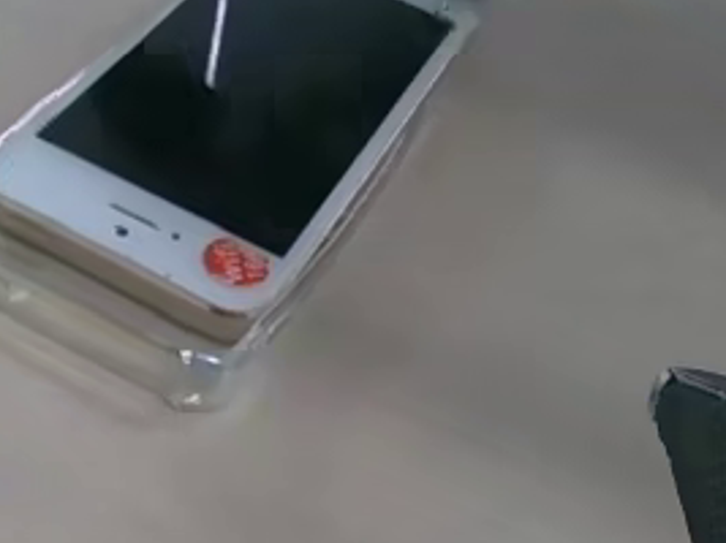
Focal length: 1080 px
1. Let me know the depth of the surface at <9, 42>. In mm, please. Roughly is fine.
201 mm
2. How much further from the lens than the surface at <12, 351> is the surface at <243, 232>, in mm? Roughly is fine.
31 mm
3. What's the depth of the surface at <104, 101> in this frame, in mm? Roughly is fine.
193 mm
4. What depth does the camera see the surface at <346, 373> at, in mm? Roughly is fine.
167 mm
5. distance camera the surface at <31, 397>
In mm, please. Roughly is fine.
144 mm
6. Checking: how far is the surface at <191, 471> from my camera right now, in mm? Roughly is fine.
143 mm
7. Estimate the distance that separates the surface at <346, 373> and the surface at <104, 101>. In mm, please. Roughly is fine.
69 mm
